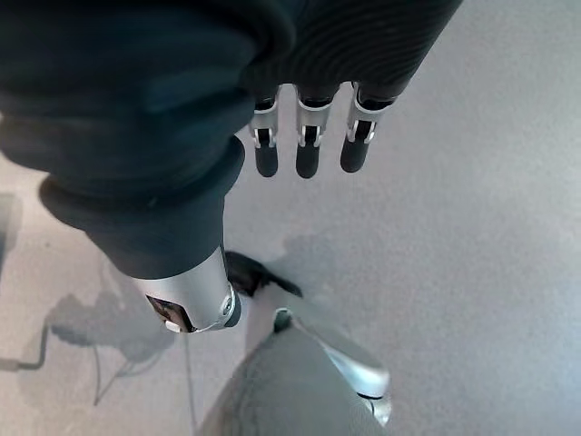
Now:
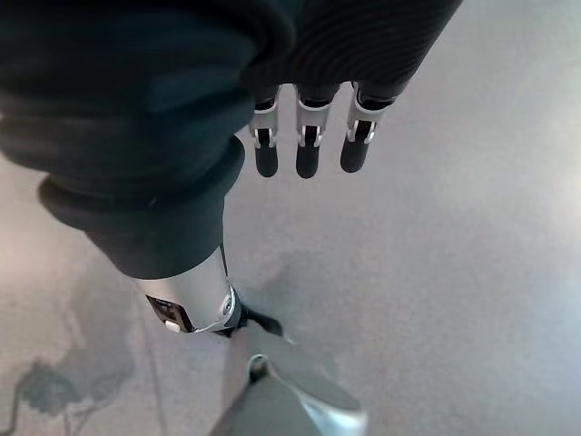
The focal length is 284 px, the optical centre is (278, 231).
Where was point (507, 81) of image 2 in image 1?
[567, 65]
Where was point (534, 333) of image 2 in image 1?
[557, 330]
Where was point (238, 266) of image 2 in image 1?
[263, 231]
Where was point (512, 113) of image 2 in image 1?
[567, 100]
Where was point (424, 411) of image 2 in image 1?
[433, 391]
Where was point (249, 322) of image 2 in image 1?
[271, 282]
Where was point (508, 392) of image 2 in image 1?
[522, 384]
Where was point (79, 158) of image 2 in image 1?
on the gripper
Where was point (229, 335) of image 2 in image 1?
[249, 296]
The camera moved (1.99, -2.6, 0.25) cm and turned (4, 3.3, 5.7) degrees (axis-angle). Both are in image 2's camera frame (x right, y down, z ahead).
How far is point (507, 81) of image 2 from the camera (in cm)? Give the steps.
Match in image 1: (567, 65)
Lens distortion: small
Corrected for the turn = (567, 65) rotated by (-4, -3.3, -5.7) degrees = (510, 74)
Disparity in y = 74 - 81 = -7 px, too small to triangulate
Estimated depth ~ 67.1 cm
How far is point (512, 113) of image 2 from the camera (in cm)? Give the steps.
Match in image 1: (567, 100)
Lens distortion: small
Corrected for the turn = (567, 100) rotated by (-4, -3.3, -5.7) degrees = (515, 105)
Disparity in y = 105 - 113 = -8 px, too small to triangulate
Estimated depth ~ 65.6 cm
